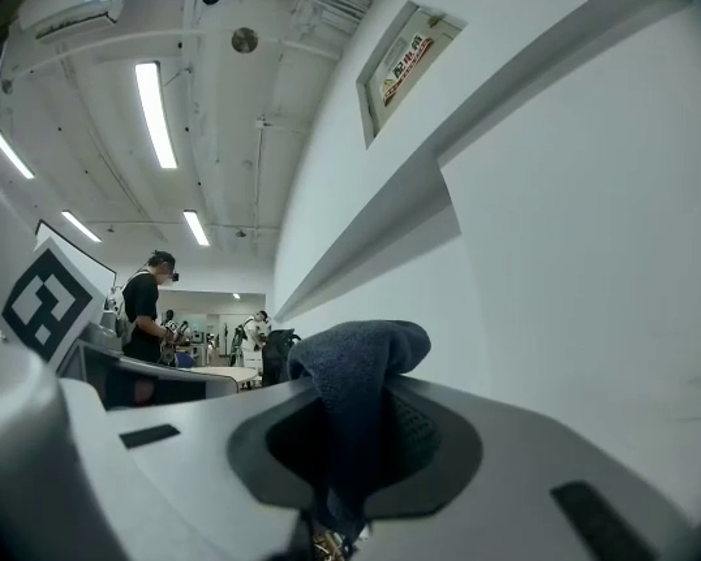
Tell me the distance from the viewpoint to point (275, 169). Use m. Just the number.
2.35
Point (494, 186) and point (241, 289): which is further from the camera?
point (241, 289)
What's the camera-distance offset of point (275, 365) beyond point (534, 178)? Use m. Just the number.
1.91
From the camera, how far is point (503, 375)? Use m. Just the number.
0.25
